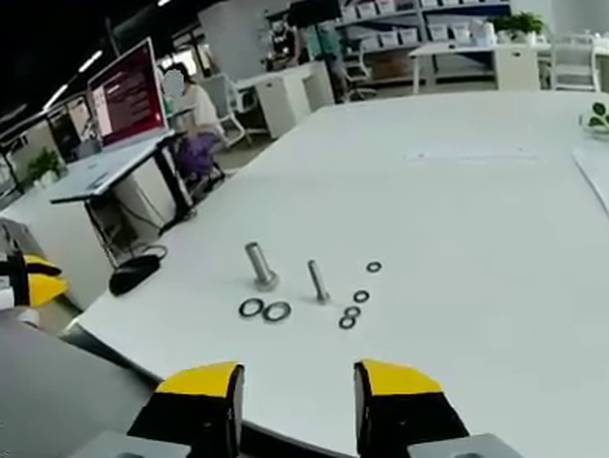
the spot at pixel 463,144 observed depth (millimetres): 654
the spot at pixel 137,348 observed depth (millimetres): 394
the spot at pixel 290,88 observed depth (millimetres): 3607
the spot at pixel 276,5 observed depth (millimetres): 5113
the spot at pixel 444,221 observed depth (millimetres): 454
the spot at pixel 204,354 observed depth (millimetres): 362
